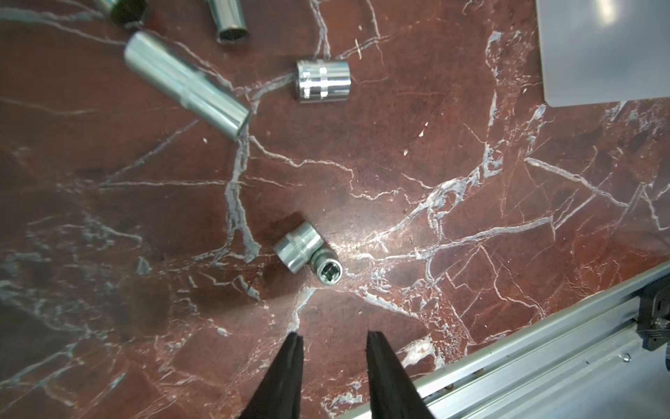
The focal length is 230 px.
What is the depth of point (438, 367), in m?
0.186
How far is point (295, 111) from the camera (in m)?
0.125
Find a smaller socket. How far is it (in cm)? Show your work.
Position in the image: (326, 266)
Opposite edges: (316, 251), (338, 280)
Apparent span = sqrt((338 - 316)^2 + (280 - 251)^2) = 36 px
Physical span: about 1.8 cm
Distance from the camera = focal length * physical span / apparent span = 230 * 1.8 / 36 = 11.5 cm
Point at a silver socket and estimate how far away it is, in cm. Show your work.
Position in the image: (298, 245)
Opposite edges: (282, 261), (316, 231)
Apparent span = sqrt((316 - 282)^2 + (261 - 231)^2) = 45 px
Physical span: about 2.2 cm
Distance from the camera = focal length * physical span / apparent span = 230 * 2.2 / 45 = 11.2 cm
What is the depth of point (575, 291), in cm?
22.1
